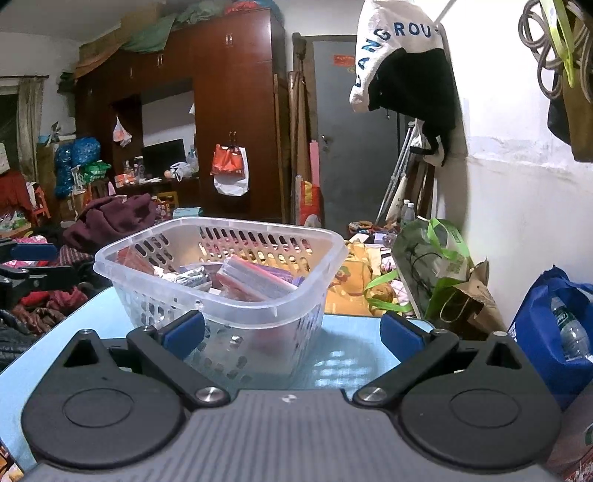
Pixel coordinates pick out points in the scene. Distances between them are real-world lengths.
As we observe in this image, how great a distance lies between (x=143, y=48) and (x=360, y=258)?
2890 millimetres

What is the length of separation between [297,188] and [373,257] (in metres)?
1.546

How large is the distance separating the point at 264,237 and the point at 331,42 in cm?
256.7

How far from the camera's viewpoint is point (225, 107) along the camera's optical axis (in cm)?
213.5

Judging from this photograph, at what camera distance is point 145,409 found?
0.045 metres

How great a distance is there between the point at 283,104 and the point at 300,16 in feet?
3.781

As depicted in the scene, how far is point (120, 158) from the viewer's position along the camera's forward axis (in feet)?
8.446

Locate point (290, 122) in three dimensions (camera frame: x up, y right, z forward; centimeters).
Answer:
(115.6, -3.1, 237.0)

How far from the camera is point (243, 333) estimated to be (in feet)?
0.692

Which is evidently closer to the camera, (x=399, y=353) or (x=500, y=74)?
(x=399, y=353)

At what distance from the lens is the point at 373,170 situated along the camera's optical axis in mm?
2424

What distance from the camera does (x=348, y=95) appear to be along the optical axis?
2.208m

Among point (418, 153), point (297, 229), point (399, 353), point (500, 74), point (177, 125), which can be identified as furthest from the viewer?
point (177, 125)

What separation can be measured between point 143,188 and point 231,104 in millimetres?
1333

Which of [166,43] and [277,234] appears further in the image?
[166,43]

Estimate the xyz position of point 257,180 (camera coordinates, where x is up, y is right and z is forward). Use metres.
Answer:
(0.574, -0.306, 2.320)

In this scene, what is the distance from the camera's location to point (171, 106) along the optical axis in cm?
260.1

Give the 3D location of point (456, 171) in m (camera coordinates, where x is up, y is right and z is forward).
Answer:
(0.330, 0.706, 1.019)

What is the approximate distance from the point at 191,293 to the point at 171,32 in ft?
9.691

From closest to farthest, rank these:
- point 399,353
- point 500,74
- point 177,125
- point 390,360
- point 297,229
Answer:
point 399,353
point 390,360
point 297,229
point 500,74
point 177,125

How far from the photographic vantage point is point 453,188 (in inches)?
42.27

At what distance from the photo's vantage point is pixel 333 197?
2.566m

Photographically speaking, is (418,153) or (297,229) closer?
(297,229)
